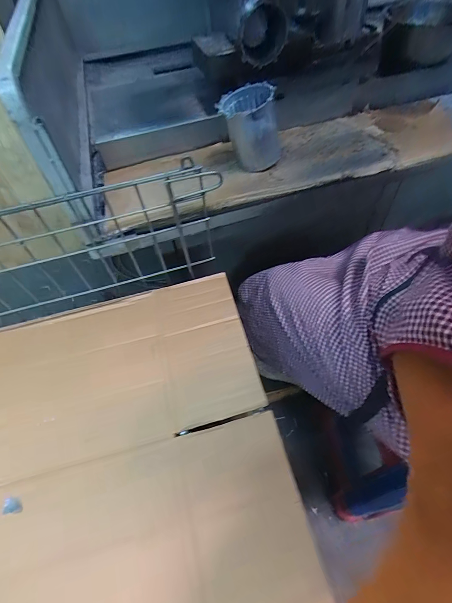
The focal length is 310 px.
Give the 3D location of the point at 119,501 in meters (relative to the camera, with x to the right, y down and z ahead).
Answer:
(-0.152, 0.288, 0.444)

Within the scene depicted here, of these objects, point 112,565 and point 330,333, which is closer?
point 112,565

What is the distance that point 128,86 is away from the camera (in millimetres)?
721

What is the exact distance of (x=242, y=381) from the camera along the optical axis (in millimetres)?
521

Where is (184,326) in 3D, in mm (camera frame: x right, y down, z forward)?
(-79, 48, 583)

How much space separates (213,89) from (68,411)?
64.5 centimetres

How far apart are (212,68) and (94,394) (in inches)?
24.42

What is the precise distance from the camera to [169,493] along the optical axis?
439 millimetres

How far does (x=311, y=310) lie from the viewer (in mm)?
582

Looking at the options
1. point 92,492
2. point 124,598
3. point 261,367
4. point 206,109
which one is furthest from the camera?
point 261,367

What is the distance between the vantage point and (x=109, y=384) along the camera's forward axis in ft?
1.74

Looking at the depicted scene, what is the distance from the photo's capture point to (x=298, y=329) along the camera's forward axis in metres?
0.61

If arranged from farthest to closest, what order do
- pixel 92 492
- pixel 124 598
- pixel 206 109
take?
1. pixel 206 109
2. pixel 92 492
3. pixel 124 598

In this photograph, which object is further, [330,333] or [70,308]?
[70,308]

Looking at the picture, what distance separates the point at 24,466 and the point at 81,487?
0.10m

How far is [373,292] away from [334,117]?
0.41 meters

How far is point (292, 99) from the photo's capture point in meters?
0.59

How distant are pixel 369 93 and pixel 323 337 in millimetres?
522

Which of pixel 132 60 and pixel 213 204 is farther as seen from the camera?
pixel 132 60

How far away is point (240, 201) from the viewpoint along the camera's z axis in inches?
21.65

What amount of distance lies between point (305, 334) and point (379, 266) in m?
0.18

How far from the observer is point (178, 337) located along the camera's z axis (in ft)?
1.88

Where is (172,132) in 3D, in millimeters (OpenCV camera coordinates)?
(-107, -338, 618)
